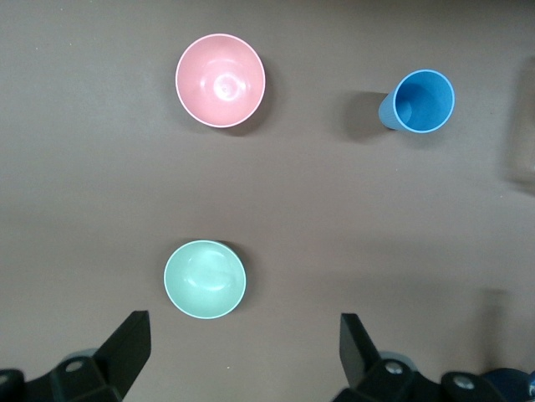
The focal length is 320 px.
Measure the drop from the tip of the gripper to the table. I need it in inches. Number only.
15.9
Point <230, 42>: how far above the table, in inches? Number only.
1.5
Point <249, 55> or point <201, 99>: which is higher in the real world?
point <249, 55>
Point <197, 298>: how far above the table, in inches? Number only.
0.8
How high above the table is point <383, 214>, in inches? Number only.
0.0
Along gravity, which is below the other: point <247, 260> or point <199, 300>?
point <247, 260>
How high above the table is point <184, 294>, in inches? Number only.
1.1
